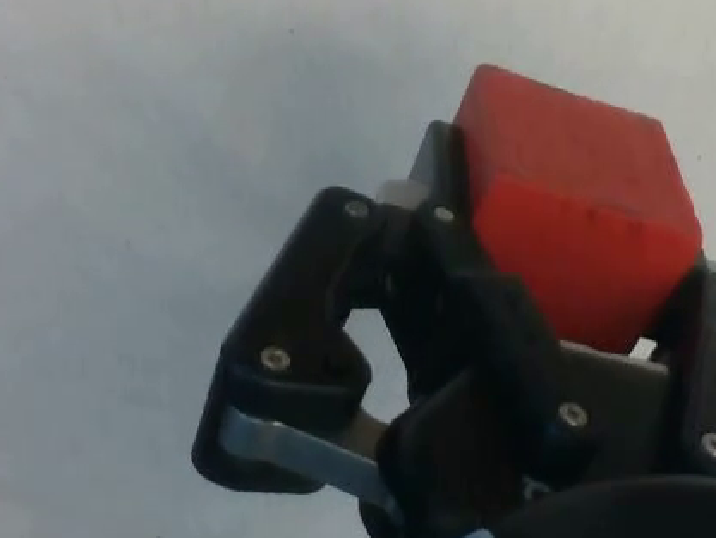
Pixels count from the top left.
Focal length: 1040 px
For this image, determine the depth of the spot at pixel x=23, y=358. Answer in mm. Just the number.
546
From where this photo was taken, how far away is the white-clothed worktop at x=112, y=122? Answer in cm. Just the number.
45.7
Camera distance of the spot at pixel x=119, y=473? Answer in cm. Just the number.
59.6
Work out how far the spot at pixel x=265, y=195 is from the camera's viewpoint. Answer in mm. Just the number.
474
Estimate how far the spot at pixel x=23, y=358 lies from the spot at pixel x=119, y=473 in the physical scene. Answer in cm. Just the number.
9.3
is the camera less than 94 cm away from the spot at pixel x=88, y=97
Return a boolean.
true
